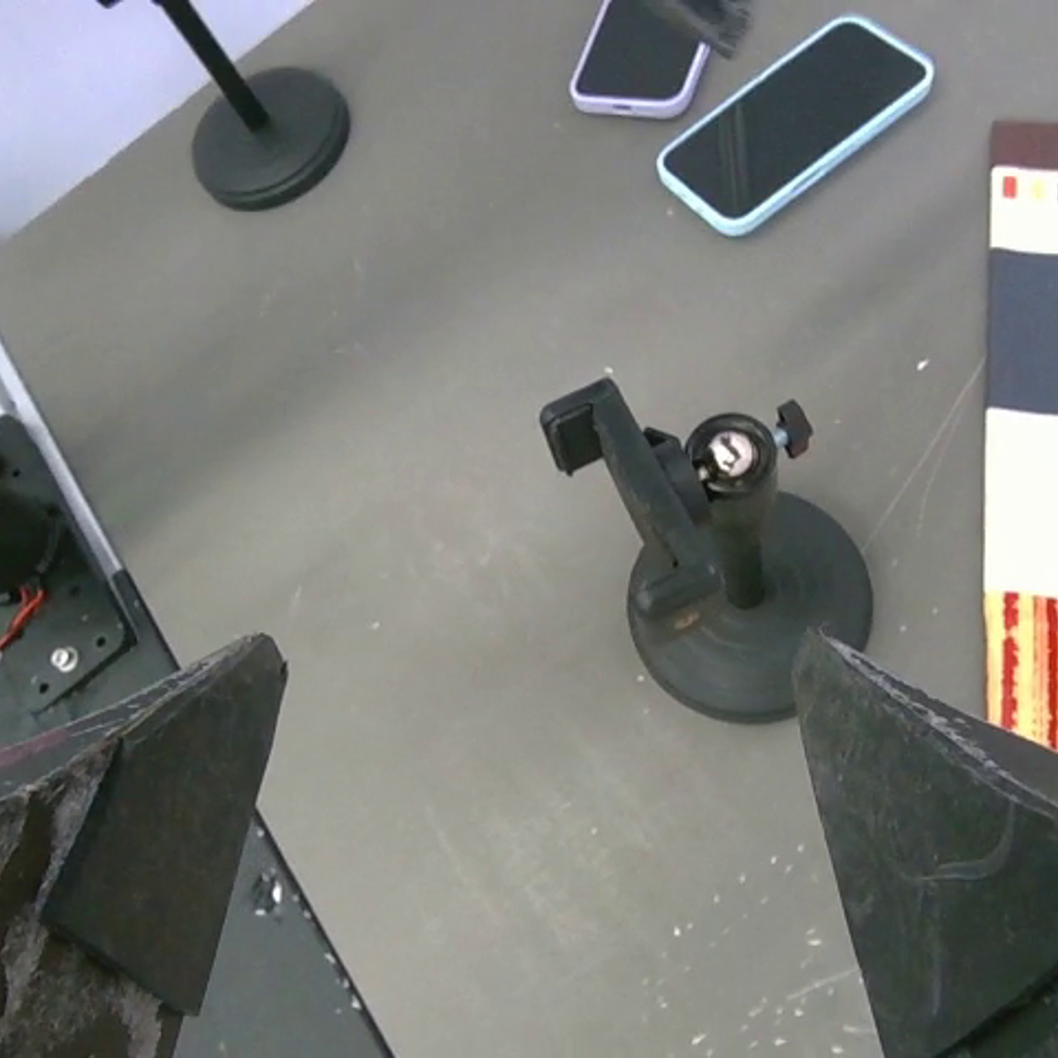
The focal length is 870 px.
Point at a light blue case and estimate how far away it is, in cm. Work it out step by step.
Location: (796, 122)
Edges: (688, 205), (901, 41)
Size in pixels = sqrt((901 - 688)^2 + (205 - 41)^2) = 269 px
True size: about 15.7 cm
Distance = focal length * true size / size in pixels = 870 * 15.7 / 269 = 50.8 cm
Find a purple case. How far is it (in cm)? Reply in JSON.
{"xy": [644, 56], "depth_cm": 52.8}
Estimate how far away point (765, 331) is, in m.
0.458
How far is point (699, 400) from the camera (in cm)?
45.4
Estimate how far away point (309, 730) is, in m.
0.441
